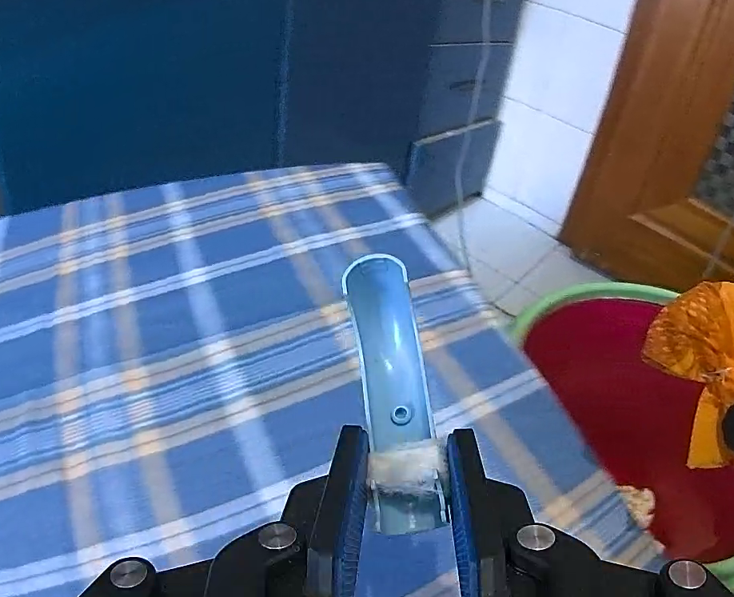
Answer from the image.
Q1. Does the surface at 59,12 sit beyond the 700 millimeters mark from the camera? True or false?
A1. false

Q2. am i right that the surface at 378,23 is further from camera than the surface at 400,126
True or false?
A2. false

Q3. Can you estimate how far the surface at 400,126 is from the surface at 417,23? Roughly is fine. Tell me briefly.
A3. Roughly 239 millimeters.

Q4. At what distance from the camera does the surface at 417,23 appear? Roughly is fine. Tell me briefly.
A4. Maybe 878 millimeters.

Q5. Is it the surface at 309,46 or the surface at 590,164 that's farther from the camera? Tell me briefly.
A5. the surface at 590,164

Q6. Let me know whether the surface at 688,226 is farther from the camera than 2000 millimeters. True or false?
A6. false

